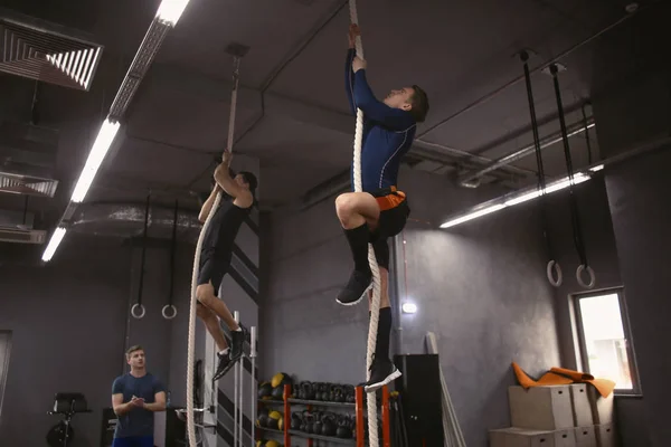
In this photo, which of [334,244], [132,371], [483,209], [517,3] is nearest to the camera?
[517,3]

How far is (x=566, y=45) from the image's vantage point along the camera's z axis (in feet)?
15.5

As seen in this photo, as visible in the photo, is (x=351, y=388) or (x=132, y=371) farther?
(x=351, y=388)

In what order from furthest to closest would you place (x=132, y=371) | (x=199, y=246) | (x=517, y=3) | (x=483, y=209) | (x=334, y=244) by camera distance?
(x=334, y=244)
(x=483, y=209)
(x=132, y=371)
(x=517, y=3)
(x=199, y=246)

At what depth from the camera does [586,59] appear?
16.1ft

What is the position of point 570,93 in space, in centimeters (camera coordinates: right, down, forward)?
(246, -136, 554)

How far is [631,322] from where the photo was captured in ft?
15.3

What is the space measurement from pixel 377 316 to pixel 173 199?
22.3 ft

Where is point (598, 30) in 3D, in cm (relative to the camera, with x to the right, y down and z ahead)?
(225, -165, 453)

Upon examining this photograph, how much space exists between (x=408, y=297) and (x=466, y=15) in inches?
137

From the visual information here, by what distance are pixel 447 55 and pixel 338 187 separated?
9.51ft

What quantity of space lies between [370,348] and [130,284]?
938 centimetres

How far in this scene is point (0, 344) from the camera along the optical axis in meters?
9.66

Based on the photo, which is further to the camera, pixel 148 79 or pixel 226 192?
pixel 148 79

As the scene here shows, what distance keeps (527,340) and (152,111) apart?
5.84m

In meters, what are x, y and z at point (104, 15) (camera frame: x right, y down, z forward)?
(-1.84, -1.66, 4.22)

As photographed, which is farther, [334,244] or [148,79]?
[334,244]

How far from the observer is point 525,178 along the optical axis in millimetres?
7906

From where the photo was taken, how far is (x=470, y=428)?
6.56 m

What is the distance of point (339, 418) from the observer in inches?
261

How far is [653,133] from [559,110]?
82 centimetres

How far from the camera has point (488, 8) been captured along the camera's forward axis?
419 cm

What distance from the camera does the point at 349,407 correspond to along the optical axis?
6.77 meters
